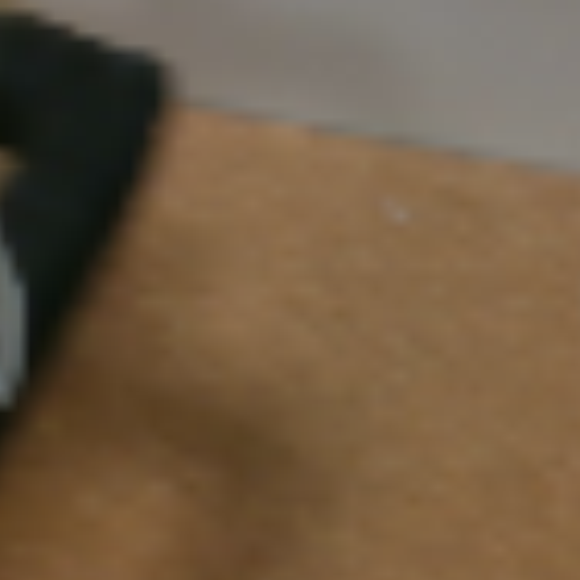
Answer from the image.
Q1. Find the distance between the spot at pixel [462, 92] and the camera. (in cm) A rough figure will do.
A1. Roughly 50 centimeters from the viewpoint.

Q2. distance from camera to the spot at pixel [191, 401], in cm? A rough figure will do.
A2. 45 centimeters or so.

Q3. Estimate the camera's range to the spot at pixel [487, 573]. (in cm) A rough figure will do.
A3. Approximately 40 centimeters.

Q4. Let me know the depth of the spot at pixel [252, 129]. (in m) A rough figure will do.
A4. It's roughly 0.53 meters from the lens.

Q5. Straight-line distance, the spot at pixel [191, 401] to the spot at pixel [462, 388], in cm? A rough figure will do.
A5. The distance is about 9 centimeters.

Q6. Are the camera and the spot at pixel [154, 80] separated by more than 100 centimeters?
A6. no

